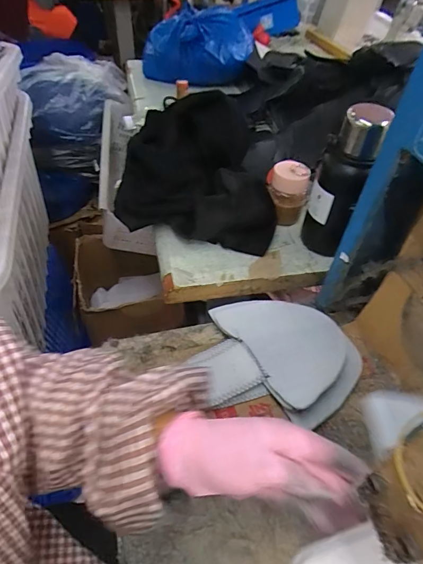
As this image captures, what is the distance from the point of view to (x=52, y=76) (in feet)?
3.967

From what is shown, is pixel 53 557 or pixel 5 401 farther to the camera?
pixel 53 557

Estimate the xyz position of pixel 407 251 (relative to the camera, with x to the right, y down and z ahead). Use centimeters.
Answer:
(26.1, -4.1, 48.2)

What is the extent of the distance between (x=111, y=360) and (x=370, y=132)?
0.459 meters

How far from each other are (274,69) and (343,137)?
0.796m

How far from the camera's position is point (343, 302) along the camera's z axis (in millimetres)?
604

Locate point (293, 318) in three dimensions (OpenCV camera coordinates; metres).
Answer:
(0.131, 0.058, 0.580)

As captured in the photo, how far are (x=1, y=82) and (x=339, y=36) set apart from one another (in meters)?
1.210

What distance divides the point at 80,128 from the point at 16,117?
35.7 centimetres

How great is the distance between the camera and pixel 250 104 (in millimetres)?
1016

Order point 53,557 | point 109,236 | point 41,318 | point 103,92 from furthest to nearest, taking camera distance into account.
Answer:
point 103,92, point 109,236, point 41,318, point 53,557

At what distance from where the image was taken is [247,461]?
0.252m

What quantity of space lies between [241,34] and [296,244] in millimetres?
777

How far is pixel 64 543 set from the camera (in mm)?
402

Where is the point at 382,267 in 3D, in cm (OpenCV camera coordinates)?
(24.9, -2.1, 52.6)

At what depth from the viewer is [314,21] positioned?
142.7 cm

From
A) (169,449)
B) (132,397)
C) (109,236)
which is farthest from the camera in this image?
(109,236)

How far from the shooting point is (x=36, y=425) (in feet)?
0.967

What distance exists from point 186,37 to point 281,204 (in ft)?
2.284

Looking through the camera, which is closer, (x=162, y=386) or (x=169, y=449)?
(x=169, y=449)

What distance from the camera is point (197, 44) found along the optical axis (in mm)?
1060

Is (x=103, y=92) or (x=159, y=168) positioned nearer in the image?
(x=159, y=168)

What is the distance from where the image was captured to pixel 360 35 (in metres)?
1.365
